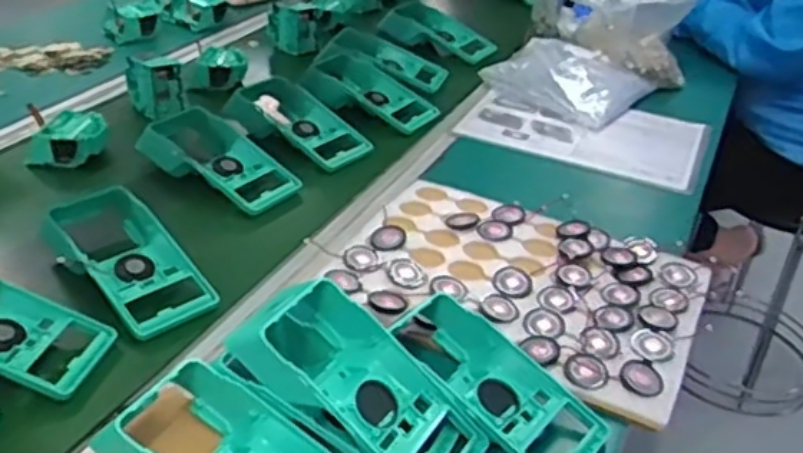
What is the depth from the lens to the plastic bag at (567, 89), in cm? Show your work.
Edge pixels: (479, 72), (656, 88)
True span parallel to the image plane: about 25.4 cm
Span in pixels = sqrt((656 - 479)^2 + (88 - 72)^2) = 178 px
Focal length: about 810 px
Distance from the camera = focal length * true span / span in pixels = 810 * 25.4 / 178 = 115.6 cm
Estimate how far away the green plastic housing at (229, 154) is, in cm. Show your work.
Edge pixels: (151, 124), (292, 195)
True span parallel to the image plane: about 17.8 cm
Span in pixels = sqrt((292 - 151)^2 + (195 - 124)^2) = 158 px
Distance from the camera = focal length * true span / span in pixels = 810 * 17.8 / 158 = 91.3 cm
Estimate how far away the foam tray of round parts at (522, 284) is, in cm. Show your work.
Edge pixels: (331, 255), (678, 393)
True span parallel to the image plane: about 35.2 cm
Span in pixels = sqrt((678 - 331)^2 + (393 - 255)^2) = 373 px
Distance from the camera = focal length * true span / span in pixels = 810 * 35.2 / 373 = 76.4 cm
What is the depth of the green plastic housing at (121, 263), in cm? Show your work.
Edge pixels: (73, 201), (177, 326)
True span parallel to the image plane: about 14.8 cm
Span in pixels = sqrt((177 - 73)^2 + (326 - 201)^2) = 163 px
Distance from the camera = focal length * true span / span in pixels = 810 * 14.8 / 163 = 73.5 cm
